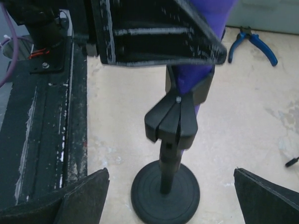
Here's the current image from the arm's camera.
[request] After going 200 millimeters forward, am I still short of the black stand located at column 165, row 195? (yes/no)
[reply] no
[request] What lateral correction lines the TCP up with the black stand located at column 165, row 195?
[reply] The left/right gap between the gripper fingers and the black stand located at column 165, row 195 measures 1.1 centimeters left.
